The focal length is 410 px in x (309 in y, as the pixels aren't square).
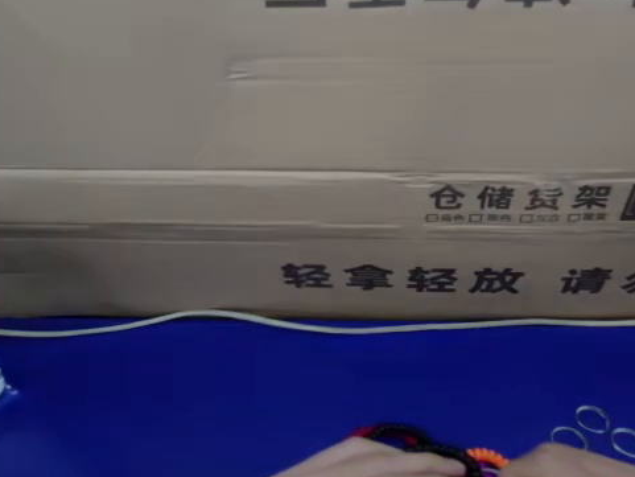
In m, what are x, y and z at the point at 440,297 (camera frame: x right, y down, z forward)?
(0.125, 0.078, 0.417)

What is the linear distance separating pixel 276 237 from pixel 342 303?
123mm

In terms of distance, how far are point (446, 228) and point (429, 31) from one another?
0.20m

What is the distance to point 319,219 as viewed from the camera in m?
0.35

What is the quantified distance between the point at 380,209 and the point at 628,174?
0.20 m

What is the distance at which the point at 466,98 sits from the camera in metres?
0.26

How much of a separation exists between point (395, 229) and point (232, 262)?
166 mm

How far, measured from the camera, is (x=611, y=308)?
15.60 inches

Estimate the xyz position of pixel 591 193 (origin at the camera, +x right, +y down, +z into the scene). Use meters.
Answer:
(0.215, -0.046, 0.295)

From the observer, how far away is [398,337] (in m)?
0.46

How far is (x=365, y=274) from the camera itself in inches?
16.10

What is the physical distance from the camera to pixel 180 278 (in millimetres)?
441

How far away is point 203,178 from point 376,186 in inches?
5.18

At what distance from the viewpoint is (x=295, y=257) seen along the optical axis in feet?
1.33

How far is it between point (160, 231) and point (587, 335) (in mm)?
444

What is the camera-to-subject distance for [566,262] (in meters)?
0.36

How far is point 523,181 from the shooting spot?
11.60 inches

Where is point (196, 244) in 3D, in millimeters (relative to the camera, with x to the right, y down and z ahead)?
(-105, 5, 396)
